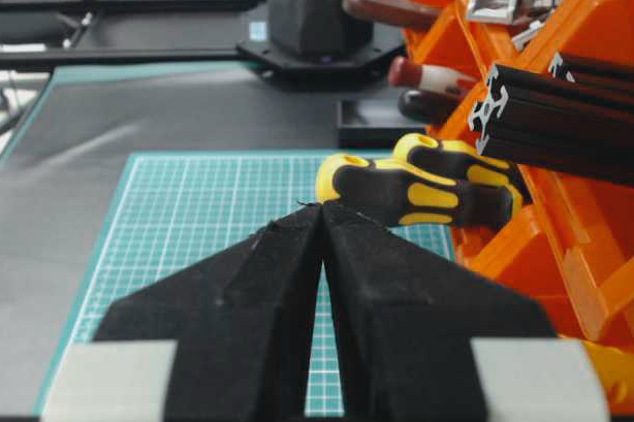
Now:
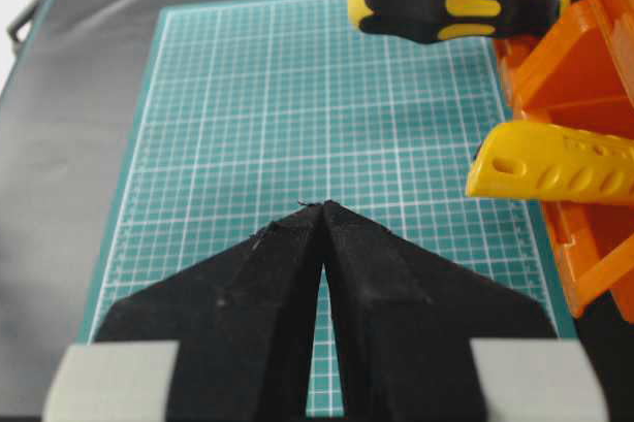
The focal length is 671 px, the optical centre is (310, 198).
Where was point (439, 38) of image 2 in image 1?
[400, 223]
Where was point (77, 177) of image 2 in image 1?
[24, 318]
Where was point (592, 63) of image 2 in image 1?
[542, 263]
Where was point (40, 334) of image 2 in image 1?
out of view
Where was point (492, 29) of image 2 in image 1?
[449, 219]
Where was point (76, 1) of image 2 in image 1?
[47, 138]
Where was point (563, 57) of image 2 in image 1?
[516, 255]
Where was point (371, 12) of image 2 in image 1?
[338, 196]
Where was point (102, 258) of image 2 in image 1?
[39, 408]
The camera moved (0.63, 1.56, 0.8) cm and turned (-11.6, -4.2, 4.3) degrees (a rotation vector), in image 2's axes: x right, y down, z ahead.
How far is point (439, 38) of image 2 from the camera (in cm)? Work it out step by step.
Match in image 1: (400, 223)
Lens distortion: small
Without the rotation = (400, 223) rotated by (11.6, 4.2, -4.3) degrees = (449, 77)
Disparity in y = 77 − 38 = 39 px
Pixels from centre = 77 − 198 = -121 px
Depth = (focal length × move down − pixels from centre × move ahead) ÷ disparity = (671 × 1.56 − (-121) × 0.8) ÷ 39 = (1046.76 − (-96.8)) ÷ 39 = 1143.56 ÷ 39 = 29.3 cm
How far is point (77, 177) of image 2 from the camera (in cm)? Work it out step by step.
Match in image 1: (24, 318)
Lens distortion: small
Without the rotation = (24, 318) rotated by (11.6, 4.2, -4.3) degrees = (89, 198)
Disparity in y = 198 − 177 = 21 px
Pixels from centre = 198 − 198 = 0 px
Depth = (focal length × move down − pixels from centre × move ahead) ÷ disparity = (671 × 1.56 − 0 × 0.8) ÷ 21 = (1046.76 − 0) ÷ 21 = 1046.76 ÷ 21 = 49.8 cm
